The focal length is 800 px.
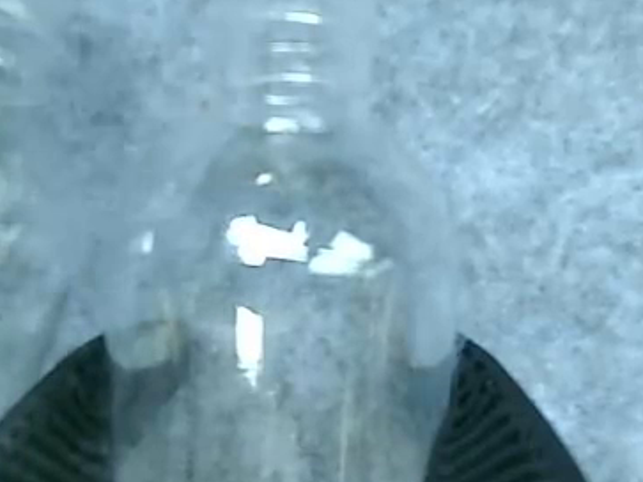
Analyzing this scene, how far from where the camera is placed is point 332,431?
11.7 centimetres

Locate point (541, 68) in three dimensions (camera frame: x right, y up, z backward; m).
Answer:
(0.029, 0.023, -0.104)

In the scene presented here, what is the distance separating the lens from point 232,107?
0.349 feet

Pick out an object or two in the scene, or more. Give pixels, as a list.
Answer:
- clear bottle (280, 252)

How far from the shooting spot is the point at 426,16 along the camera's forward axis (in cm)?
10.2

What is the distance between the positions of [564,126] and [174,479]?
75 mm

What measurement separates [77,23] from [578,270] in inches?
3.02

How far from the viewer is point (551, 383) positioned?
0.122 meters

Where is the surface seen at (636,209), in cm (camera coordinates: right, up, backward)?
(4.4, 0.4, -11.1)

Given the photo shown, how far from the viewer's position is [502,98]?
0.105m

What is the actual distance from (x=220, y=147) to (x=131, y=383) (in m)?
0.036

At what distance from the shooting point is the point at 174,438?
4.64 inches

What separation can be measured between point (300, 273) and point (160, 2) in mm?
40

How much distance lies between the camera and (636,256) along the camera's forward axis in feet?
0.373

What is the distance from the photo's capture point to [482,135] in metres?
0.107
